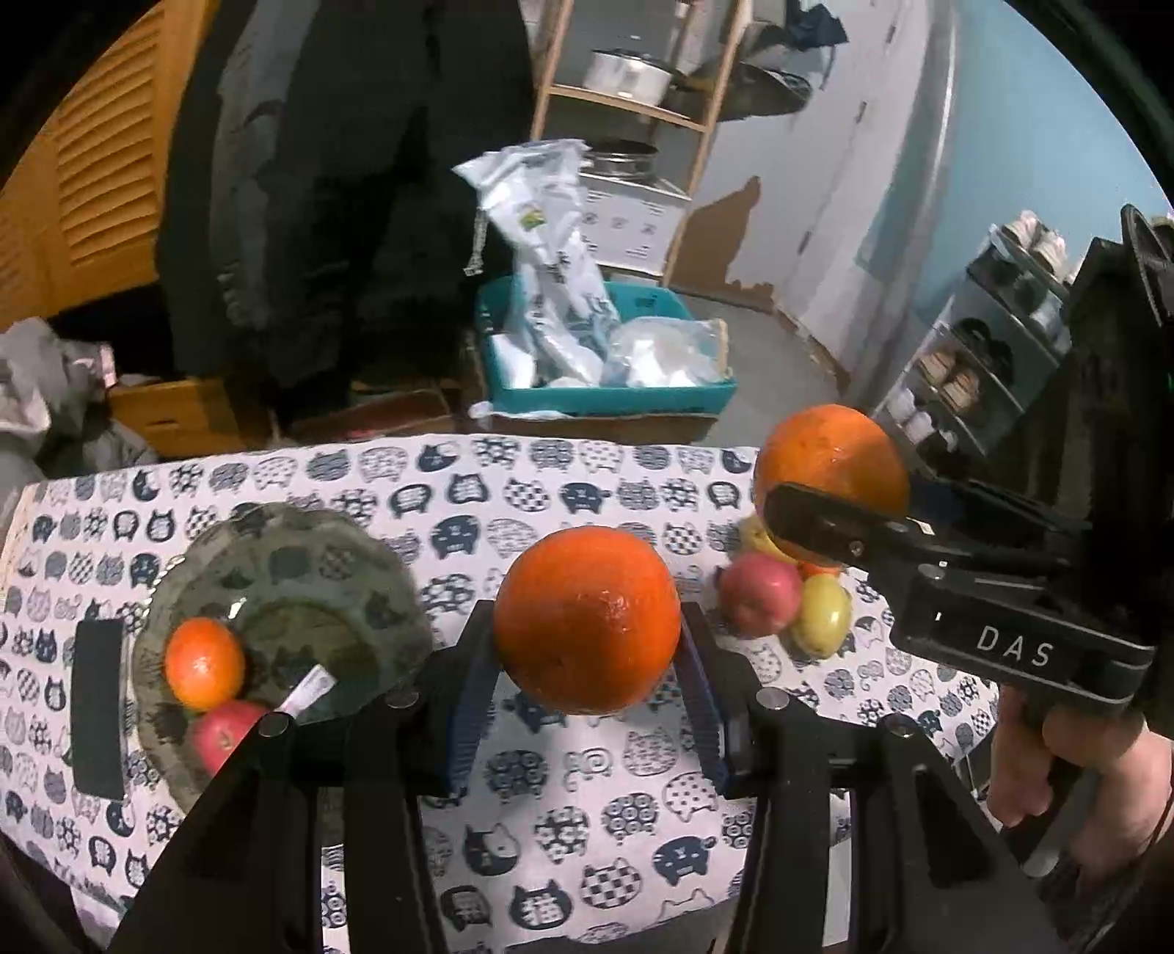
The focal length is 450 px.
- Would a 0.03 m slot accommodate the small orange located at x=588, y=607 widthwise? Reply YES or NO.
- NO.
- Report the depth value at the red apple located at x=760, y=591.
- 0.329 m.
